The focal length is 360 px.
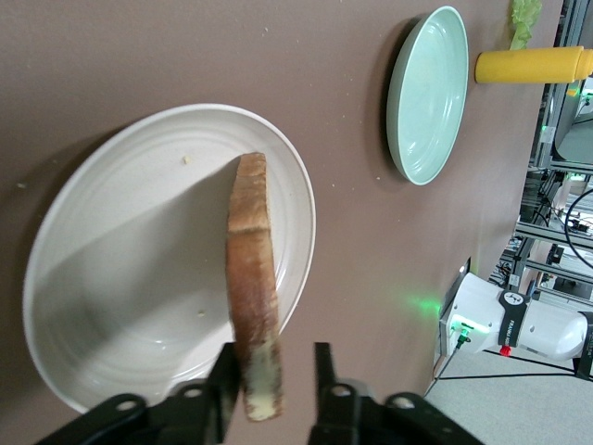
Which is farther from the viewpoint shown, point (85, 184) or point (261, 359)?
point (85, 184)

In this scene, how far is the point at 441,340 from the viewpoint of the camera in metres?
0.856

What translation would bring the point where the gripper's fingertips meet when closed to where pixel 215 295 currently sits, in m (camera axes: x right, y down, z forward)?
(-0.050, -0.013, 0.091)

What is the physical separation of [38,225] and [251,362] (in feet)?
0.404

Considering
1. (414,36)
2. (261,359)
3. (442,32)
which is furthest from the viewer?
(442,32)

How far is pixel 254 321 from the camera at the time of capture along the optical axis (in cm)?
14.3

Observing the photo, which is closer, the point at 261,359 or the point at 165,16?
the point at 261,359

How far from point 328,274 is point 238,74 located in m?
0.224

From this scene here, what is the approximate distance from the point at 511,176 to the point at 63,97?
46.31 inches

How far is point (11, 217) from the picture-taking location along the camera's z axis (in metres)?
0.163

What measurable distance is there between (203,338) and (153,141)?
5.58 inches

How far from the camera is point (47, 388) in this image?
7.57 inches

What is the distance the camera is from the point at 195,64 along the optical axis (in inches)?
8.40

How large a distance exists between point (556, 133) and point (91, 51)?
6.272 feet

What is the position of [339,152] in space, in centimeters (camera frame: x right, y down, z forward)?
(3.9, -7.2, 34.7)

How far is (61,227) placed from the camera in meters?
0.168

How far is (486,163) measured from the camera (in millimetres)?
805

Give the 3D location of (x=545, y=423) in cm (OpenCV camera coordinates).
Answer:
(59.9, 47.9, 86.9)

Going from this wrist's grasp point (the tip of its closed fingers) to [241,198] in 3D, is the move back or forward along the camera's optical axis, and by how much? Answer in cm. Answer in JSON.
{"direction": "forward", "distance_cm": 2.7}

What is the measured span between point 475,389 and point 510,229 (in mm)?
605

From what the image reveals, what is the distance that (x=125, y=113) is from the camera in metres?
0.190

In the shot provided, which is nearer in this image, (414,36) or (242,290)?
(242,290)

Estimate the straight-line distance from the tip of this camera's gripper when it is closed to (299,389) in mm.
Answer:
265

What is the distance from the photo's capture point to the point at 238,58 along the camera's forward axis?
0.235m

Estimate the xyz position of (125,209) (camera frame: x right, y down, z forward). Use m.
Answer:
(-0.095, -0.009, 0.194)

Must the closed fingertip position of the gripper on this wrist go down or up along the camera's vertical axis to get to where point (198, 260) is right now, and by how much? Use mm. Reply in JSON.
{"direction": "up", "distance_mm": 39}

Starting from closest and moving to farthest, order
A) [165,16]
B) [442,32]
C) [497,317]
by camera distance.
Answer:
[165,16] < [442,32] < [497,317]
